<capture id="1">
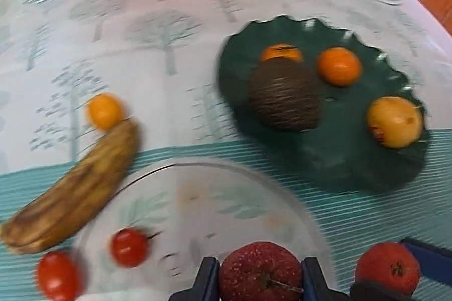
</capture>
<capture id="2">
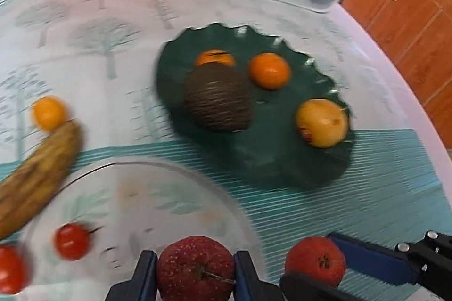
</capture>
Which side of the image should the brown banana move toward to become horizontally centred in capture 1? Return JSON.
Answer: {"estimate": "right"}
